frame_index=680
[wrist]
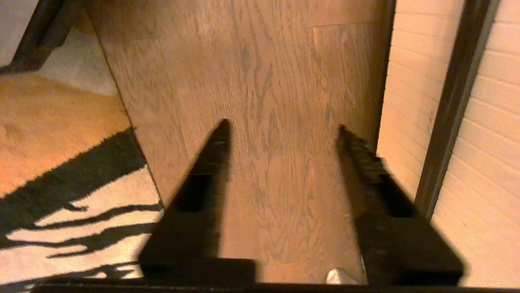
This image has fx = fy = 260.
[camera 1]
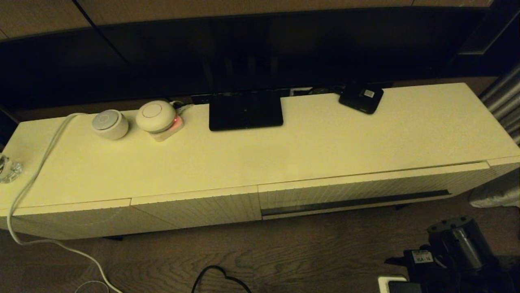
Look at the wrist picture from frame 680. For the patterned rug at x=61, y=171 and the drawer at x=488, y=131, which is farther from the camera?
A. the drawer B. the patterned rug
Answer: B.
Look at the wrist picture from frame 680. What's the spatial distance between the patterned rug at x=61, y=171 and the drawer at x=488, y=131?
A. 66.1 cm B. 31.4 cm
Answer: A.
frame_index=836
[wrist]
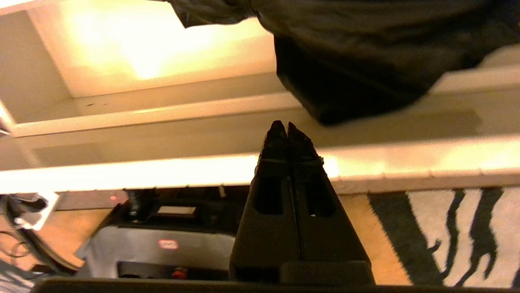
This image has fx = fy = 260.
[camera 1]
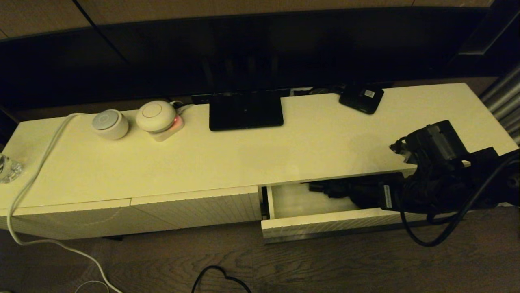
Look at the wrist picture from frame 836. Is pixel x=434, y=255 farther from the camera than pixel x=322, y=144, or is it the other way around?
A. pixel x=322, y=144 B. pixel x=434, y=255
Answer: B.
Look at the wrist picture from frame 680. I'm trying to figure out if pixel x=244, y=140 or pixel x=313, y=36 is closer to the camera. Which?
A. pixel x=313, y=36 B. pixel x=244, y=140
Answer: A.
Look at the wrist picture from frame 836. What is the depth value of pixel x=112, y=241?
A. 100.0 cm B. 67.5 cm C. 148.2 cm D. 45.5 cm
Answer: D.
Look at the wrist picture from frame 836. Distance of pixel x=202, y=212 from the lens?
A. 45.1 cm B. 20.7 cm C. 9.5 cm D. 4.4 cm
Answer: A.
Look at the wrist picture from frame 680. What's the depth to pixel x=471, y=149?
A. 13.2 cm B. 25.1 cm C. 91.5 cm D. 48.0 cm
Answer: B.
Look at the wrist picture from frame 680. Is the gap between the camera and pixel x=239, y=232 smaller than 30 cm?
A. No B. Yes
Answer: A.
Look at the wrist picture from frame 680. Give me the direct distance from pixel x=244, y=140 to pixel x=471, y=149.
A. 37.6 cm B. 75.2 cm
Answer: A.
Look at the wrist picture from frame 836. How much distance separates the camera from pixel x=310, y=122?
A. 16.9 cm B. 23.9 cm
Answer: A.
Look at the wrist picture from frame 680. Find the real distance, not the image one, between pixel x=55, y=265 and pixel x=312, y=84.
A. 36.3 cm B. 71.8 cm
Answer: B.
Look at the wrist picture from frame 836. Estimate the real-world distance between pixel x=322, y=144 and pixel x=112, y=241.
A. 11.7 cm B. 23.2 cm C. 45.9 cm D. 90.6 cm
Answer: C.
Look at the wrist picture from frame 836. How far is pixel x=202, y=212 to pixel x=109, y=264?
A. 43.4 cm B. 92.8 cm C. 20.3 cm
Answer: C.
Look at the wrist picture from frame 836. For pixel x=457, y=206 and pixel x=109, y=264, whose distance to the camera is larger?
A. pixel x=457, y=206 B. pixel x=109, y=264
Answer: A.
